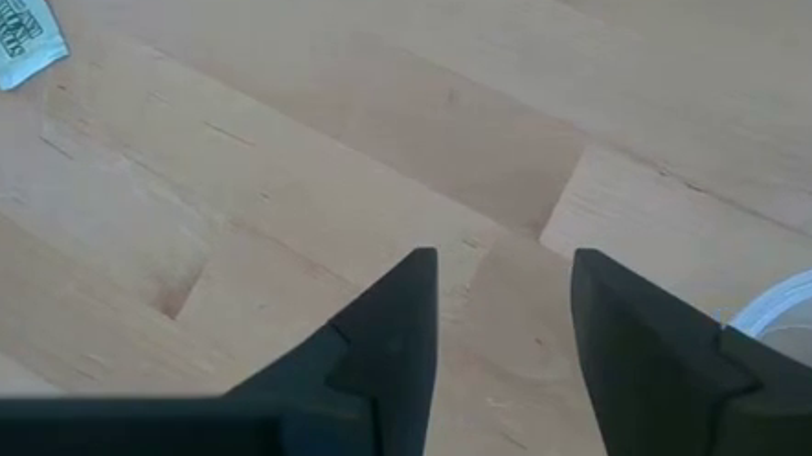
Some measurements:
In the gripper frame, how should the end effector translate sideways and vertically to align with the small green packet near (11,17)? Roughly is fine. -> 22 centimetres to the left, 3 centimetres up
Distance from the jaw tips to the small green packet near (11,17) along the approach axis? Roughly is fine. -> ~19 centimetres
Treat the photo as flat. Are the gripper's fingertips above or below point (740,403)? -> above
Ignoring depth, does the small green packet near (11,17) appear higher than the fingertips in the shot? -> yes
